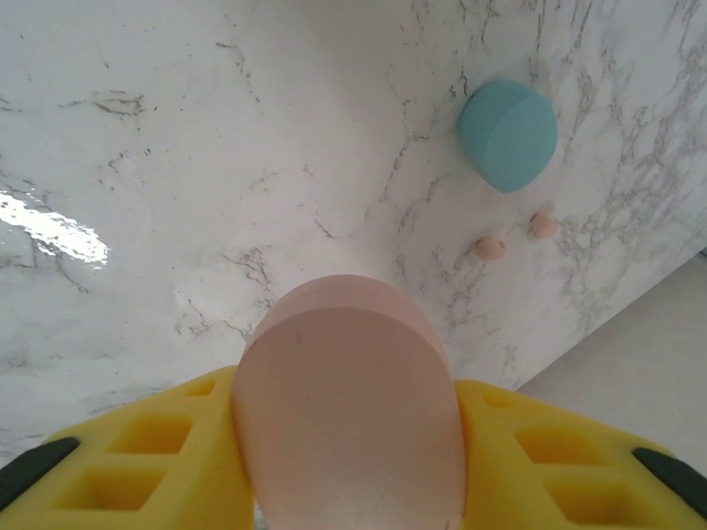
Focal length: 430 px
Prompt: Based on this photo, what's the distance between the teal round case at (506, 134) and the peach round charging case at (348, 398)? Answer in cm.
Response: ~16 centimeters

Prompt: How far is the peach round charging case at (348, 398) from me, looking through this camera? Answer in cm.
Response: Its depth is about 7 centimeters.

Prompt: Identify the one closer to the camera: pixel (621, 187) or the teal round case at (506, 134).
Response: The teal round case at (506, 134) sits closer.

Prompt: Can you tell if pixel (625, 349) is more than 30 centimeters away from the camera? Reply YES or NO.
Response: YES

